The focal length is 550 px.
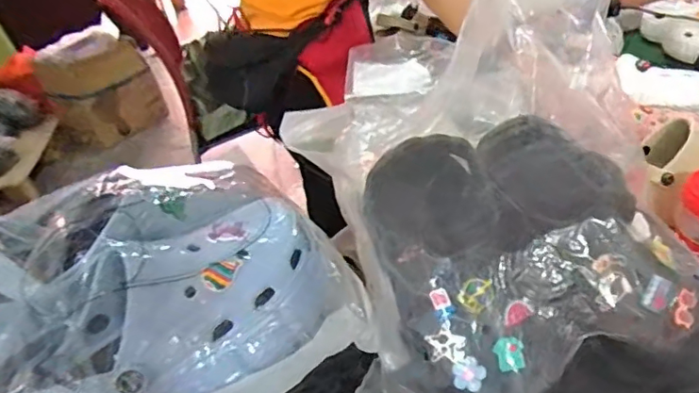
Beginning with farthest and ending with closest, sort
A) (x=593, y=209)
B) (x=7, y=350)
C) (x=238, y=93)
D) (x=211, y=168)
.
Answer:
1. (x=238, y=93)
2. (x=211, y=168)
3. (x=7, y=350)
4. (x=593, y=209)

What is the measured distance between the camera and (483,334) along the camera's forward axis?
1.184 feet

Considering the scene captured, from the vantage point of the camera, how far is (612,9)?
3.375 feet

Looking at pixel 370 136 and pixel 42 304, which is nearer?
pixel 42 304

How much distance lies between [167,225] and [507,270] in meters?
0.255

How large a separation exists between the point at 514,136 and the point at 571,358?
0.163 metres

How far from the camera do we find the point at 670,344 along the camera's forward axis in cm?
35.1

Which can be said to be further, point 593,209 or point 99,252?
point 99,252

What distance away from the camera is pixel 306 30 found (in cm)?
91.1

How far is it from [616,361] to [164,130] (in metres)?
2.489

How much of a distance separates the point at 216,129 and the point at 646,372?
141.8cm

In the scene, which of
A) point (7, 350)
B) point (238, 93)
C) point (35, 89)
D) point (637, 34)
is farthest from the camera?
point (35, 89)

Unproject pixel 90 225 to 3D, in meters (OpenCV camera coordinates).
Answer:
(-0.177, 0.022, 0.410)

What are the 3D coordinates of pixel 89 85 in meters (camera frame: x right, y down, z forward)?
(-0.997, -0.427, 2.344)

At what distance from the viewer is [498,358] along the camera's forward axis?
1.167 feet

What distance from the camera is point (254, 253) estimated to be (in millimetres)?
428

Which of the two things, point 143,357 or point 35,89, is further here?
point 35,89

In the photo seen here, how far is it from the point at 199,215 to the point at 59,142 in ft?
6.616

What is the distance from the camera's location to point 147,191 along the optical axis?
432mm

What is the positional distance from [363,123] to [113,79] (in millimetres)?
2187

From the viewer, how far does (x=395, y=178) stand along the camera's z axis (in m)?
0.399

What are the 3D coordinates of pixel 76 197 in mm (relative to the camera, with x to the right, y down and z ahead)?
(-186, 2, 413)

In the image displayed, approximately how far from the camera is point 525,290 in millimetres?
357
